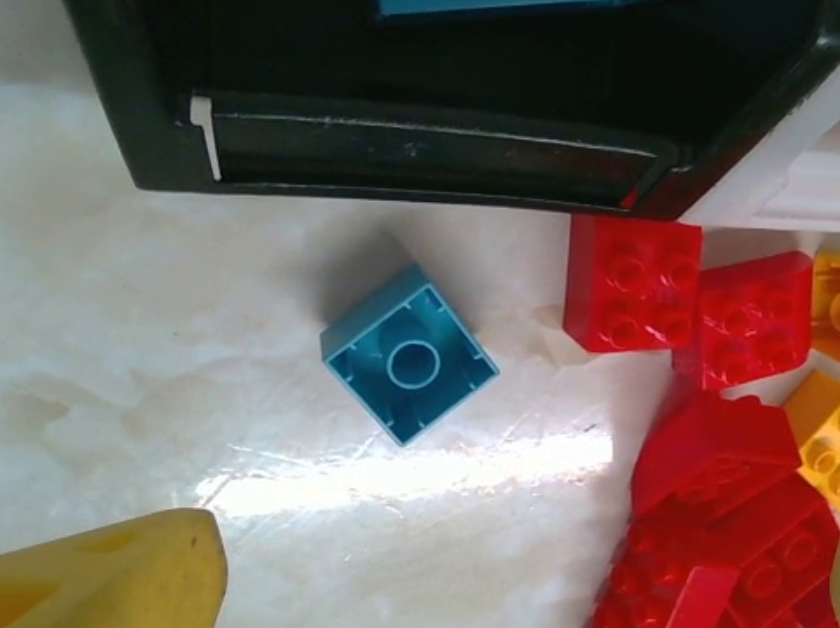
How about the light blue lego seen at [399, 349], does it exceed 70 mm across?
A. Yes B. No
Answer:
B
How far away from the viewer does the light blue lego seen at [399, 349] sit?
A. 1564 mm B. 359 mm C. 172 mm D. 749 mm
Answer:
C
